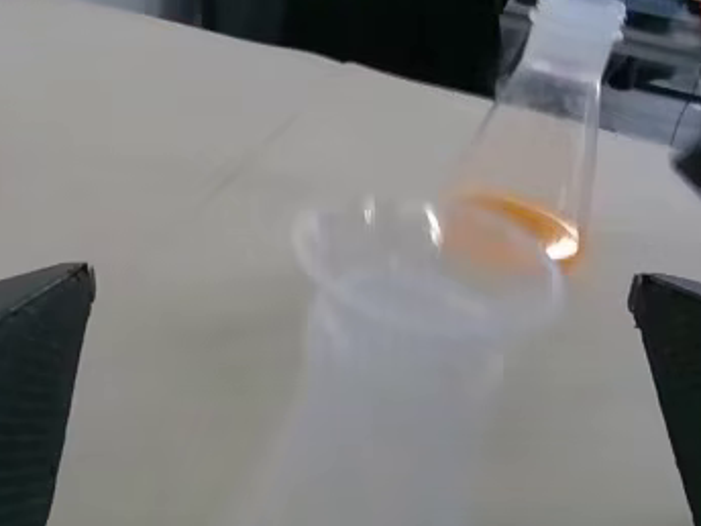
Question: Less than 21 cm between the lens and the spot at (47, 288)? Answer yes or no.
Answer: Yes

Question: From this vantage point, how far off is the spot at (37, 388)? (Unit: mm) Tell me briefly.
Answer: The depth of the spot at (37, 388) is 79 mm.

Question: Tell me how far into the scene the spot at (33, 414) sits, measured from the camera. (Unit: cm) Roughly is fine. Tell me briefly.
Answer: The spot at (33, 414) sits 8 cm from the camera.

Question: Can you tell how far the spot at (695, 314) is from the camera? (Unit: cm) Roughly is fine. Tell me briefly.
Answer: The spot at (695, 314) has a depth from the camera of 9 cm.

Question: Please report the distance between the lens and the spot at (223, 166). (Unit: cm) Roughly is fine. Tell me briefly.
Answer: From where the picture was taken, the spot at (223, 166) is about 53 cm away.

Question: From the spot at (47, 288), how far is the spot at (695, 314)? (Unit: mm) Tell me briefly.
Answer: The 3D distance between the spot at (47, 288) and the spot at (695, 314) comes to 71 mm.

